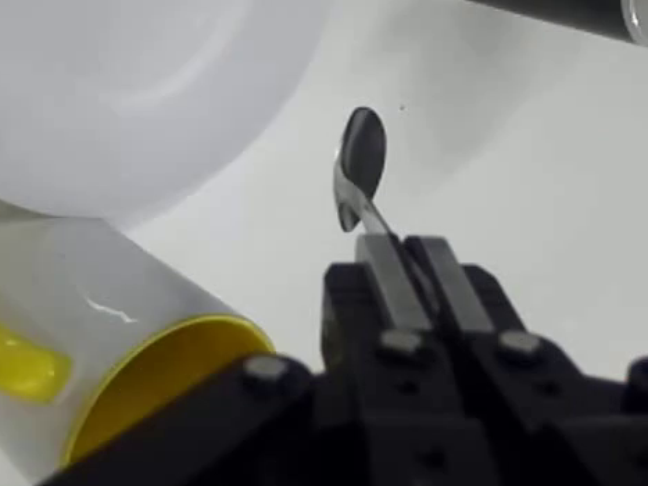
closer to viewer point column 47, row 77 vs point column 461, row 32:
point column 47, row 77
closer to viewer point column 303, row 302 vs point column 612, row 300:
point column 303, row 302
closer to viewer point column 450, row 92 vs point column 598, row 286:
point column 450, row 92
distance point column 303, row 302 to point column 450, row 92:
0.128 m
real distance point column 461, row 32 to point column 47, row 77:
0.229 m
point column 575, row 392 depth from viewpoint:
0.123 m
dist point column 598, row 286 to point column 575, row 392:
0.593 m
